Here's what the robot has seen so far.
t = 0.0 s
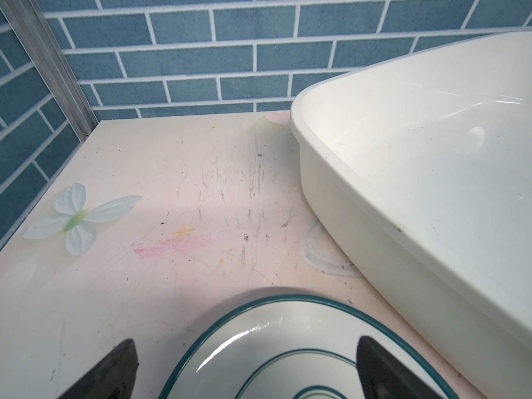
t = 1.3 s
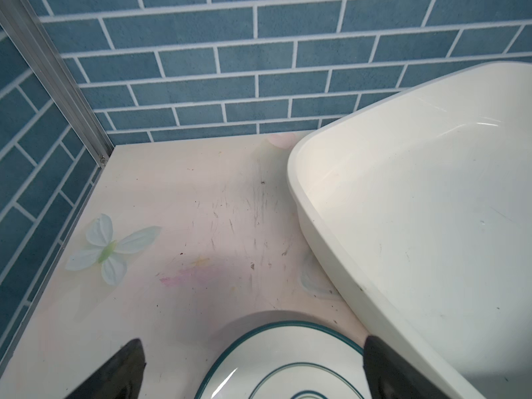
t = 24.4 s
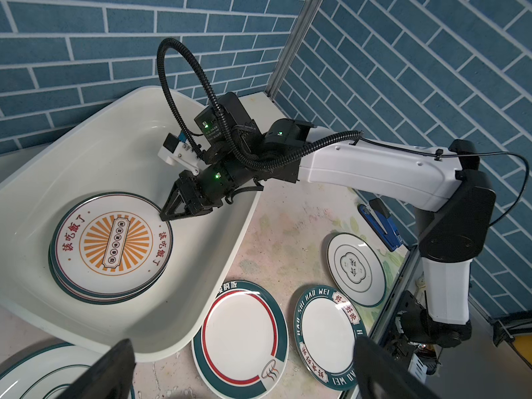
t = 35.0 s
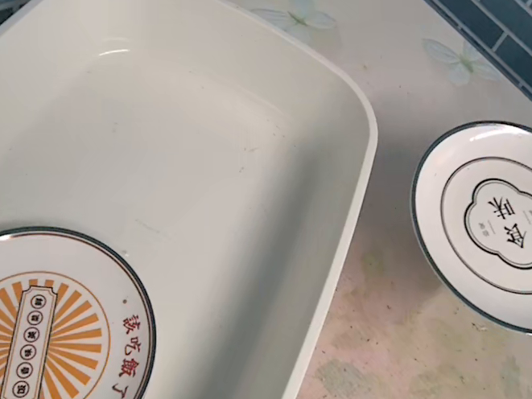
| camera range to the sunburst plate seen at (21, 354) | 0.391m |
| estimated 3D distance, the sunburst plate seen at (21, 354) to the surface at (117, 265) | 0.093m |
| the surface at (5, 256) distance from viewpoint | 0.424m |
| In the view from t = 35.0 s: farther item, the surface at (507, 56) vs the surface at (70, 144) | the surface at (507, 56) |
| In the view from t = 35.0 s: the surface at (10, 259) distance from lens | 0.424m |
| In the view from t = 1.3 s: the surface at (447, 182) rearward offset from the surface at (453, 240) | 0.062m |
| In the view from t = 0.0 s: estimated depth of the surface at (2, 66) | 0.280m |
